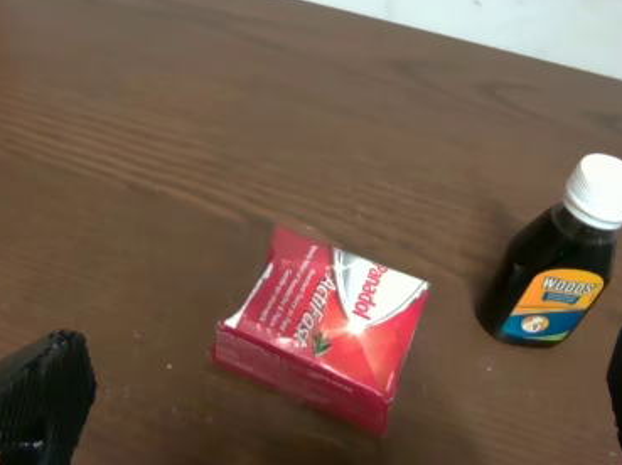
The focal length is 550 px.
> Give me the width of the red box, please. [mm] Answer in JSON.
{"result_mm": 75}
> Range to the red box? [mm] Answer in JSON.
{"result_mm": 246}
